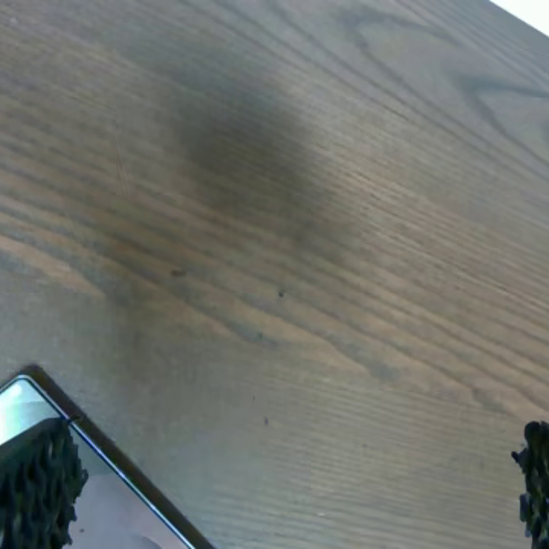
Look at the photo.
The up/down offset of the phone at x=130, y=517 from the tool axis, in the gripper frame, is 6 in down.
The lateral correction needed for the phone at x=130, y=517 is to the left.
For the fingertips to be even with the phone at x=130, y=517, the arm must advance 4 in.
